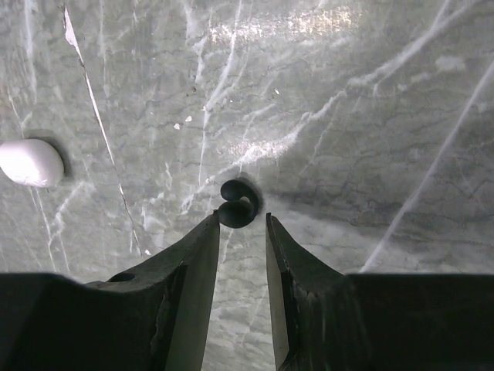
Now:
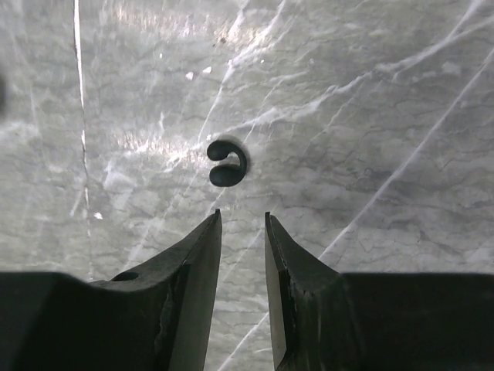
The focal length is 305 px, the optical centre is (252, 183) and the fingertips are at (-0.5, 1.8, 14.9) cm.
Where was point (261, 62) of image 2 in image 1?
[230, 103]
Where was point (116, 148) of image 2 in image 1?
[143, 196]
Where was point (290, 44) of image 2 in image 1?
[252, 78]
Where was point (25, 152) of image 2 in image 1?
[91, 204]
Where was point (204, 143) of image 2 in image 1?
[205, 186]
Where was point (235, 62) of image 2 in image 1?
[209, 107]
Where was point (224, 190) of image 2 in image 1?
[233, 230]
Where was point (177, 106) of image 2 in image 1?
[175, 155]
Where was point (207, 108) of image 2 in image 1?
[198, 154]
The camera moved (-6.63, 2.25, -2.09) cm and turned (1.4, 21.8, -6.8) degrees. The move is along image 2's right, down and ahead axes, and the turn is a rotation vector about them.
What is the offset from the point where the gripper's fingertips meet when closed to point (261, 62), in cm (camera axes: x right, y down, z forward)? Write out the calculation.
Match in image 1: (230, 103)
Lens distortion: small
With the camera's turn undone = (230, 103) rotated by (-1.4, -21.8, 6.8) degrees = (115, 94)
Shift in x = 115 − 261 = -146 px
Pixels from centre = 115 − 252 = -137 px
Depth = (focal length × move right − pixels from centre × move ahead) ÷ shift = (305 × (-6.63) − (-137) × (-2.09)) ÷ (-146) = (-2022.15 − 286.33) ÷ (-146) = -2308.48 ÷ (-146) = 15.8 cm
Right of the camera = (x − centre x) × depth ÷ focal length = (261 − 252) × 15.8 ÷ 305 = 0.5 cm
Down from the camera = (y − centre y) × depth ÷ focal length = (62 − 183) × 15.8 ÷ 305 = -6.3 cm
Offset = (right, down, depth) − fingertips = (0.5, -6.3, 15.8) − (-0.5, 1.8, 14.9) = (1.0, -8.1, 0.9) cm
Between the fingers? no
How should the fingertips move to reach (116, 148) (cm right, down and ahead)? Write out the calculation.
Match in image 1: (143, 196)
Lens distortion: small
With the camera's turn undone = (143, 196) rotated by (-1.4, -21.8, 6.8) degrees = (-19, 183)
Shift in x = -19 − 116 = -135 px
Pixels from centre = -19 − 252 = -271 px
Depth = (focal length × move right − pixels from centre × move ahead) ÷ shift = (305 × (-6.63) − (-271) × (-2.09)) ÷ (-135) = (-2022.15 − 566.39) ÷ (-135) = -2588.54 ÷ (-135) = 19.2 cm
Right of the camera ≈ -8.7 cm
Down from the camera ≈ -2.3 cm
Offset = (right, down, depth) − fingertips = (-8.7, -2.3, 19.2) − (-0.5, 1.8, 14.9) = (-8.2, -4.1, 4.3) cm
Between the fingers? no
